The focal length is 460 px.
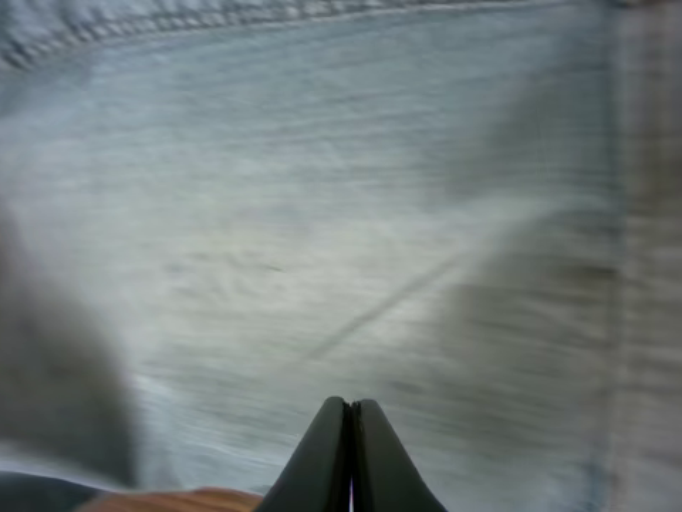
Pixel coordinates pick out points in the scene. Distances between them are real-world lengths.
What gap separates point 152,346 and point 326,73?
165 mm

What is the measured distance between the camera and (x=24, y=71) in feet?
0.72

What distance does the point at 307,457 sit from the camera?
0.07 meters

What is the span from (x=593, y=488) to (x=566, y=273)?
7.5cm

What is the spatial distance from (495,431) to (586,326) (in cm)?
5.1

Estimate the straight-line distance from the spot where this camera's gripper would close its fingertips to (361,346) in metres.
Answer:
0.08

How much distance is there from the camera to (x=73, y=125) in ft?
0.70

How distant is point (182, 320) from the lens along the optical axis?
221 millimetres

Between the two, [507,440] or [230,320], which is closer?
[507,440]

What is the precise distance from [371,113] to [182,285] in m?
0.12

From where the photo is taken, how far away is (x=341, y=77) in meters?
0.14

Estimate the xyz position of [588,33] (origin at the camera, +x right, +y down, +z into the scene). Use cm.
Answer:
(6.0, -5.4, 11.0)

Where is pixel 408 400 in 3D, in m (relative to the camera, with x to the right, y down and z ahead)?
(0.025, 0.054, 0.172)

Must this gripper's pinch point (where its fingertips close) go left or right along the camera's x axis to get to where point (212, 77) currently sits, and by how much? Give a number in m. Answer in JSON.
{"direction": "left", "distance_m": 0.049}

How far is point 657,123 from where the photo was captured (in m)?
0.11

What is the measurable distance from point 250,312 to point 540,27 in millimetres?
146

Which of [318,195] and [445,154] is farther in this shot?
[318,195]

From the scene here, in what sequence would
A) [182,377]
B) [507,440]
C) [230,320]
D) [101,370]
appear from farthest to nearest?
[101,370] > [182,377] > [230,320] > [507,440]

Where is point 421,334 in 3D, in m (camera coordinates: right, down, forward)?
(0.028, 0.027, 0.161)

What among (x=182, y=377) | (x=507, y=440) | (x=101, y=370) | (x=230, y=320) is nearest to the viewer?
(x=507, y=440)

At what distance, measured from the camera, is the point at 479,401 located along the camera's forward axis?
0.519ft

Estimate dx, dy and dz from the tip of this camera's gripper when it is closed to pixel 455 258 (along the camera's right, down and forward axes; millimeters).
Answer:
(35, -34, 51)

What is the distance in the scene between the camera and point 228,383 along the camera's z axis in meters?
0.22

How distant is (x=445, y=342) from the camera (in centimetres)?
15.7

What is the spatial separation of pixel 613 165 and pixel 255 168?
0.384 ft

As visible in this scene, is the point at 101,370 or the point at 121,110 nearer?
the point at 121,110

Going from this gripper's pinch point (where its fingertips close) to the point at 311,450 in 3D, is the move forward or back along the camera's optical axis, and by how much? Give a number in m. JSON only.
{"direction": "back", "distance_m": 0.026}
